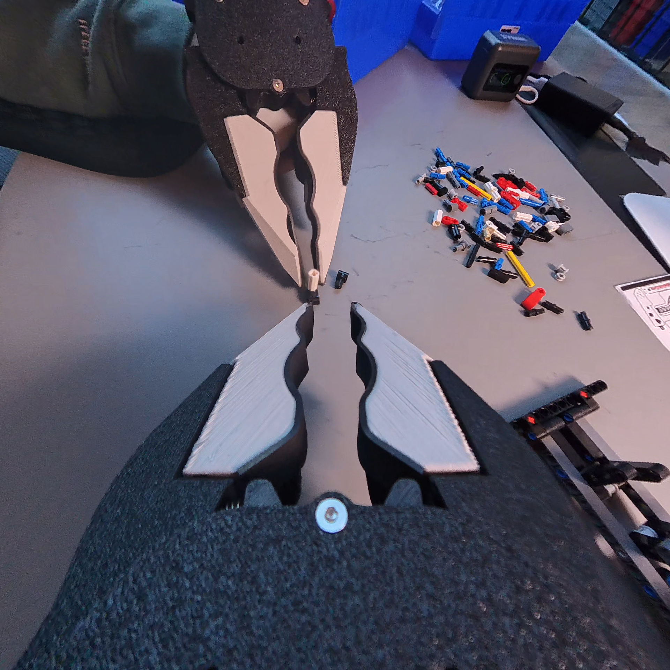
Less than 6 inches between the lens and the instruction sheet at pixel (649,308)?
no
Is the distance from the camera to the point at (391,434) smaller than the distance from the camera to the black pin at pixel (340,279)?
yes
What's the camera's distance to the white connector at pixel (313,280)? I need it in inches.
7.4 inches
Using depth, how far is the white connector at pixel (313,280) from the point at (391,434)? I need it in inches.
5.4 inches
